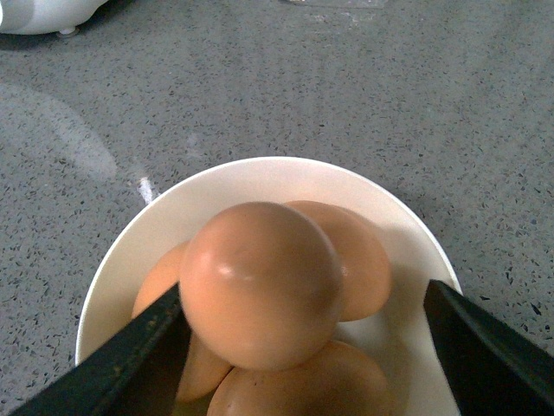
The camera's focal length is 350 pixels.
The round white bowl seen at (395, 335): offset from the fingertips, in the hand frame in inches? right 1.4 / down 1.3 / forward 0.4
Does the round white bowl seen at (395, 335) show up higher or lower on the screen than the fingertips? lower
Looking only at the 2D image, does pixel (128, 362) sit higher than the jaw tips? no
